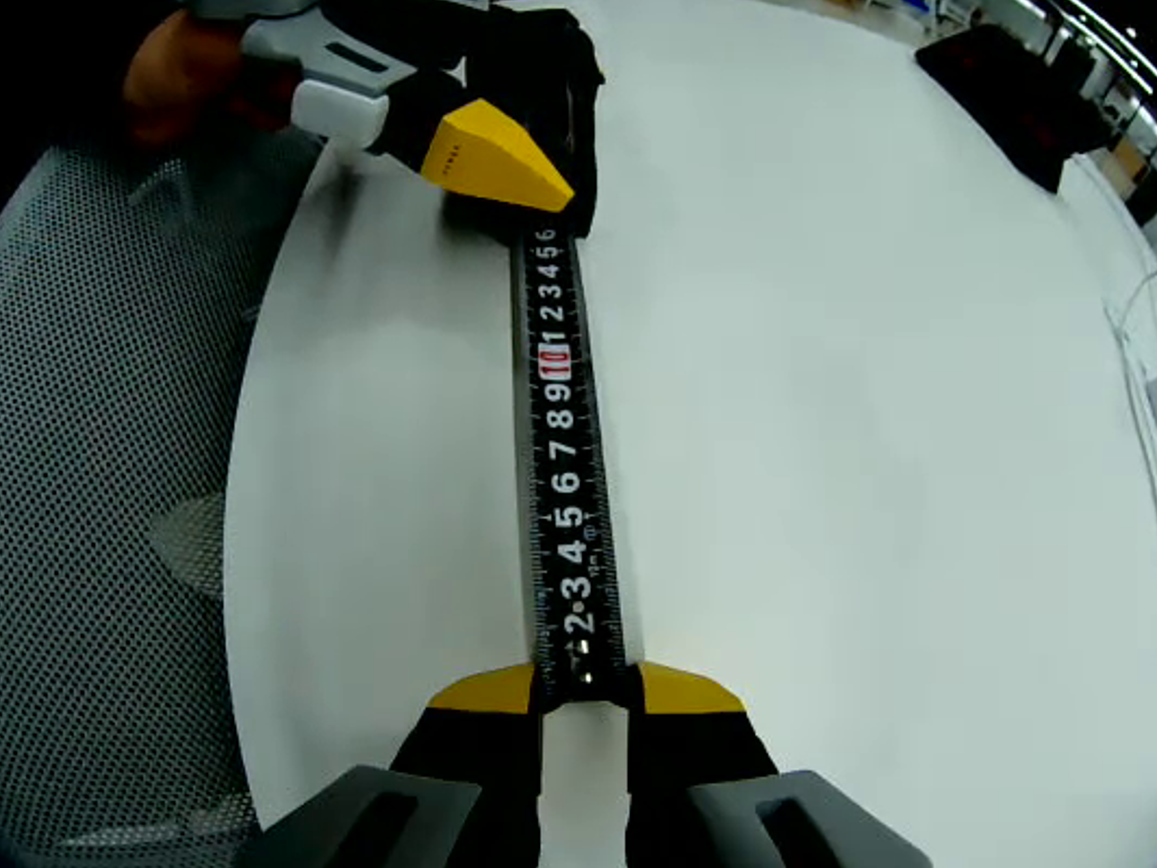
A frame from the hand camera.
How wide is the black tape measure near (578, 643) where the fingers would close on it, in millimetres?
Best guess: 23 mm.
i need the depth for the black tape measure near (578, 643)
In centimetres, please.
11 cm, roughly.
